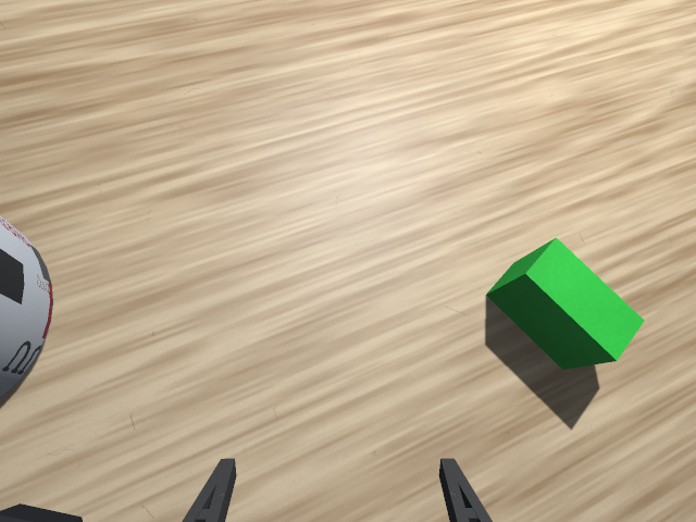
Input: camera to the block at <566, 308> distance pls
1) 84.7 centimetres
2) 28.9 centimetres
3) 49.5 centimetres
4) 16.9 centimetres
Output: 4)
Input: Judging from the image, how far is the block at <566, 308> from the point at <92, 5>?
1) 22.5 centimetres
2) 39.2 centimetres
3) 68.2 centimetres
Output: 1)
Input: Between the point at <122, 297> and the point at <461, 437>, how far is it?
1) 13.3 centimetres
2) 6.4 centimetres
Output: 1)
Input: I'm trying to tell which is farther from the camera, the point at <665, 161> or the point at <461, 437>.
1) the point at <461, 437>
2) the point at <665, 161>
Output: 2)
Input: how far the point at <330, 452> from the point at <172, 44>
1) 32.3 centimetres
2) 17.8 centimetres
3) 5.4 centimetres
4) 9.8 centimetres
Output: 2)
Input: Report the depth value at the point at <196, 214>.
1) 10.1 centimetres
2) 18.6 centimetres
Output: 2)
